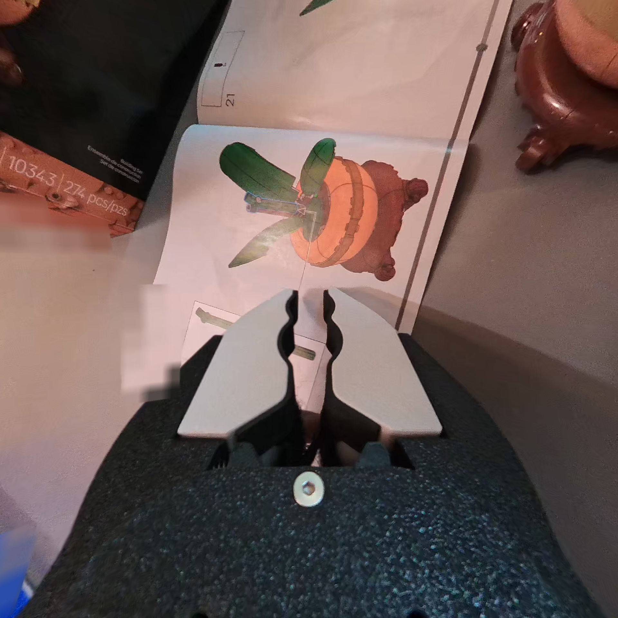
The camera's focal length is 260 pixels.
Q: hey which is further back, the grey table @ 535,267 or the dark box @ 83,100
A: the dark box
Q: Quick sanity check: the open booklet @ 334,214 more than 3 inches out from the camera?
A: yes
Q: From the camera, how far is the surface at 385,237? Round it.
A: 5 inches
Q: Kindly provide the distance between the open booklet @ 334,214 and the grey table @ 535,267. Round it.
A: 4 inches
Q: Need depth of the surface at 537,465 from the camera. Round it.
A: 4 inches
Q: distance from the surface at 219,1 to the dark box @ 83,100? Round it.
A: 5 inches
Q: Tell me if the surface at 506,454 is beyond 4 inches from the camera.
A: no
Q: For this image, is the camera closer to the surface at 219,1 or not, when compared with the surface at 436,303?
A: no
